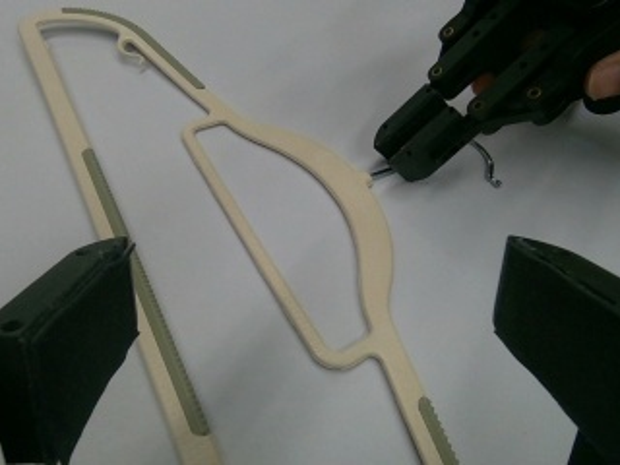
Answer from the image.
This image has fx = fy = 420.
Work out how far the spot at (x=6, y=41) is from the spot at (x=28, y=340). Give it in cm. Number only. 28.5
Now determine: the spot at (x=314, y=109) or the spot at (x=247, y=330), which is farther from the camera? spot at (x=314, y=109)
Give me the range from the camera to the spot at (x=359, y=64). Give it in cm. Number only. 28.8
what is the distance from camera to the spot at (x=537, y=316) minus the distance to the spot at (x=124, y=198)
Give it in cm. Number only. -10.8
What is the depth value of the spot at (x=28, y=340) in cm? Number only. 5.7
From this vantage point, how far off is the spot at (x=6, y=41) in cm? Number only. 25.2
